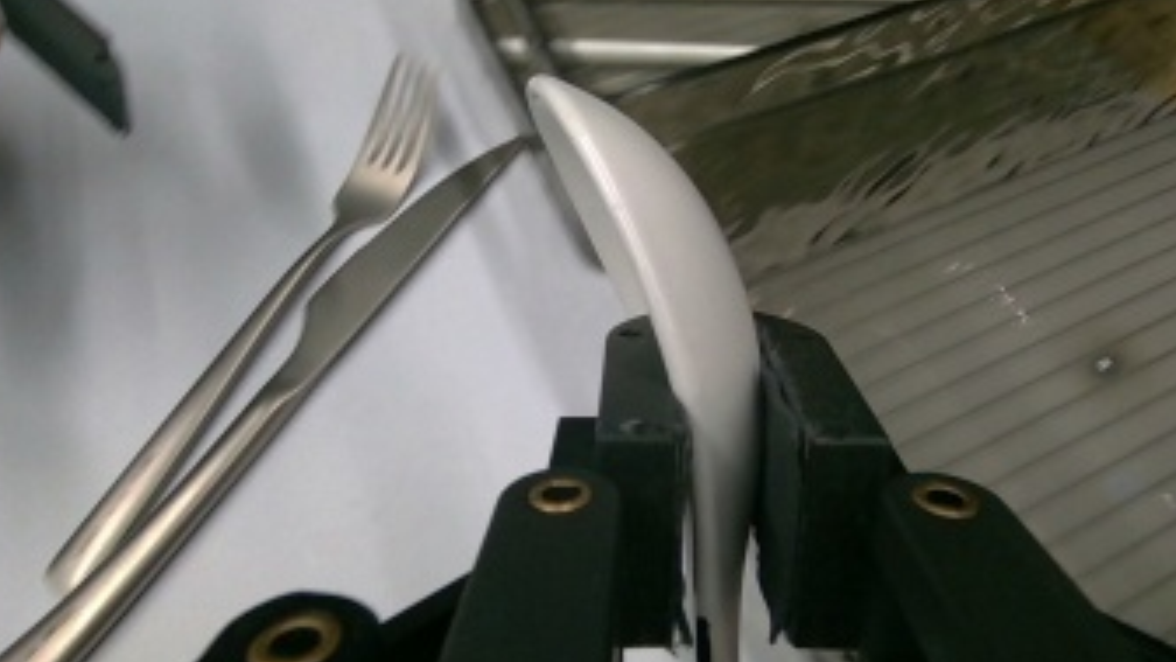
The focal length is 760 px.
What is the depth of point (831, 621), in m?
0.07
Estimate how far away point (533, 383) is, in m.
0.23
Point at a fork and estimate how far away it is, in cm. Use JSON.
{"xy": [383, 169], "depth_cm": 27.4}
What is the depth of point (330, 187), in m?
0.27
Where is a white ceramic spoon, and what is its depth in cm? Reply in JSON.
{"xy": [645, 218], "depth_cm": 9.1}
